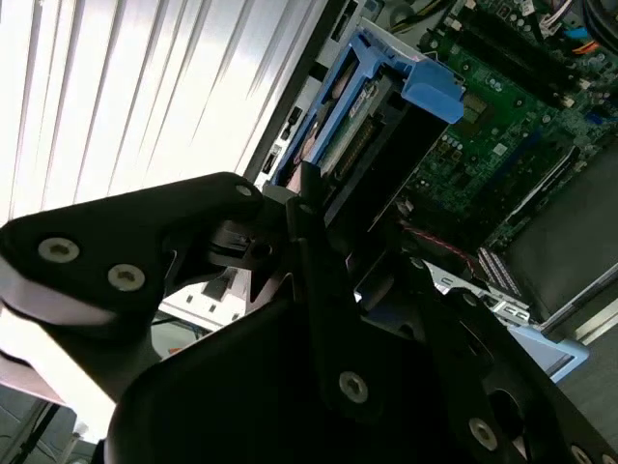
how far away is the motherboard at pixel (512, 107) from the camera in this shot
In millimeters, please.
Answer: 419
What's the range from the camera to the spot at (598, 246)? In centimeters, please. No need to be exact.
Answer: 38
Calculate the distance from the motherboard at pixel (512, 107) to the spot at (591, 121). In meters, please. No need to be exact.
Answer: 0.09
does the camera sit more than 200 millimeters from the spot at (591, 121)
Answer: yes
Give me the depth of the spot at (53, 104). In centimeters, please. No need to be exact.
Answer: 45
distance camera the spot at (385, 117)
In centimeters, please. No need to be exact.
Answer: 13
